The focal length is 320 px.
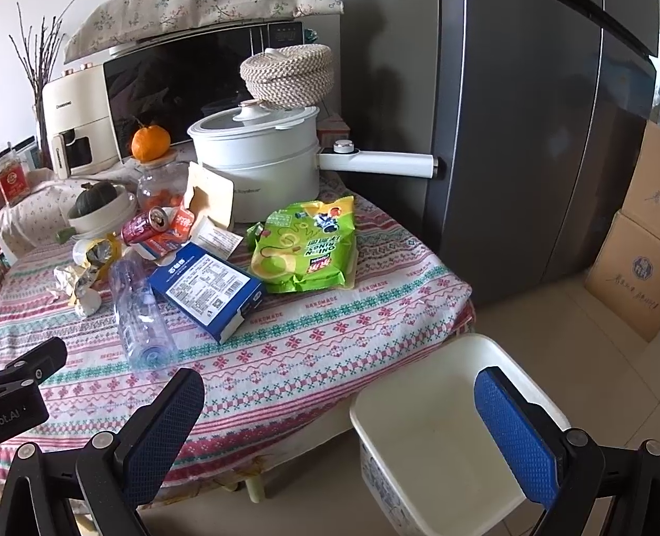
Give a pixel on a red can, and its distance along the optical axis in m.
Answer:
(145, 223), 0.494 m

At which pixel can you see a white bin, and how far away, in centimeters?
(444,449), 40.5 centimeters

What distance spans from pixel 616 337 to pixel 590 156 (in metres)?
0.536

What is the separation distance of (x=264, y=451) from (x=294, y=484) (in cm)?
25.9

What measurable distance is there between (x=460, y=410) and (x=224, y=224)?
0.475 meters

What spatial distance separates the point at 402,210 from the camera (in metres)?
0.720

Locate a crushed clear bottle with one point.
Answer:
(139, 307)

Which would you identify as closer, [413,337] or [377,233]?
[413,337]

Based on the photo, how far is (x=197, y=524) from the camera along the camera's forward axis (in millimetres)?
405

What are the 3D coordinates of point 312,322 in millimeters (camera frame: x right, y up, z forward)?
(-21, -65, 377)

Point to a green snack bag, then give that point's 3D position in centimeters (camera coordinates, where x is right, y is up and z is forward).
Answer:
(307, 244), at (-3.1, 3.3, 45.3)

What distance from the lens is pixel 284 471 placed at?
19.68 inches

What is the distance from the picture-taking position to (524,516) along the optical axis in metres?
0.379

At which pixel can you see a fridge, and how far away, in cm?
(523,92), 43.5 cm

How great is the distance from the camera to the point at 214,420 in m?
0.280

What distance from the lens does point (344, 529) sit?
1.342ft

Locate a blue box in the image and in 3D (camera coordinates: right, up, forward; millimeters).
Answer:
(207, 288), at (-152, -25, 384)

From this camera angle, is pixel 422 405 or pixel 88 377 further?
pixel 422 405

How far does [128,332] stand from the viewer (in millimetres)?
298

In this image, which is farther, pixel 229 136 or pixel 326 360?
pixel 229 136

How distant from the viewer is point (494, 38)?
1.199 ft

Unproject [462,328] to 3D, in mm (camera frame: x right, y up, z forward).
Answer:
(171, -77, 389)

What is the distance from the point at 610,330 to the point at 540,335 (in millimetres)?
293
